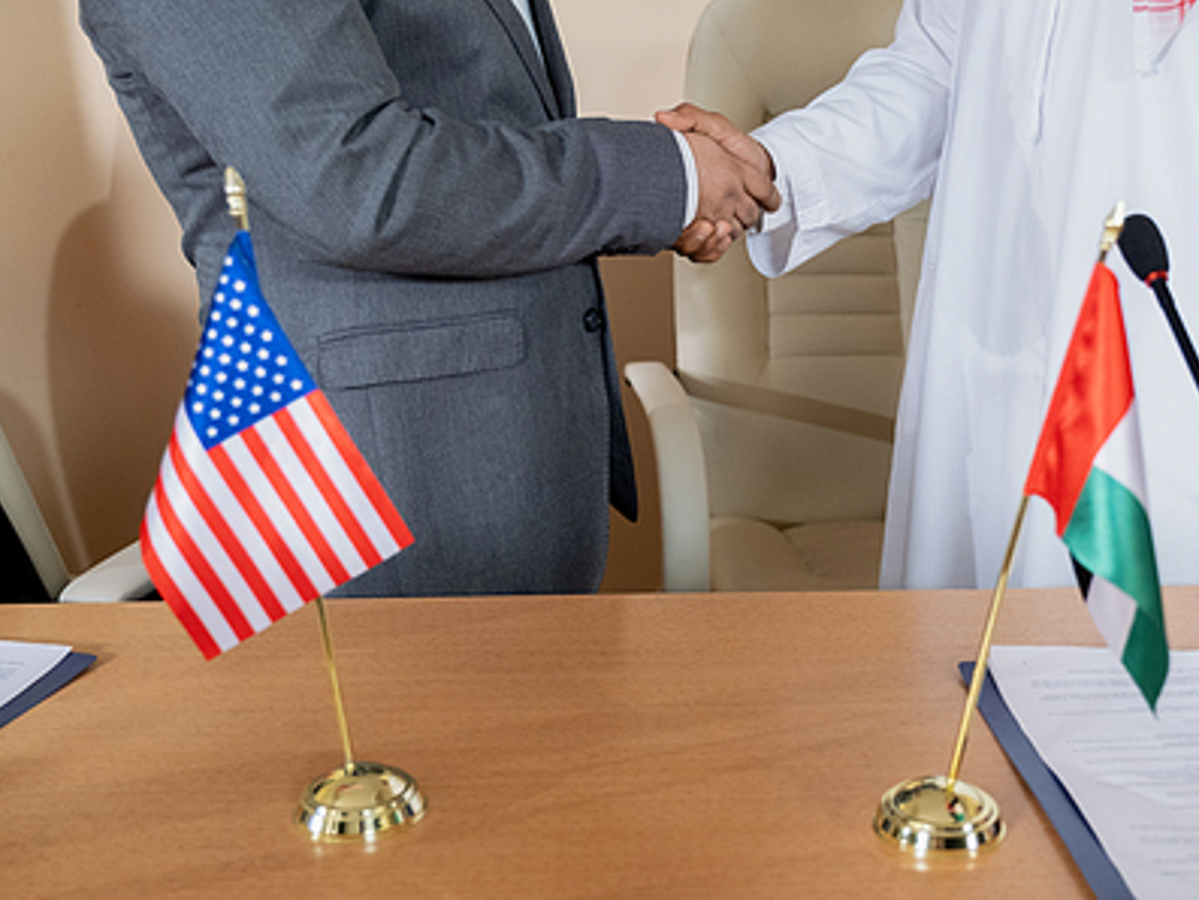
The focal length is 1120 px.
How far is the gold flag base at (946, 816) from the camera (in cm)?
64.7
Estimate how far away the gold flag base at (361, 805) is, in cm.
65.3
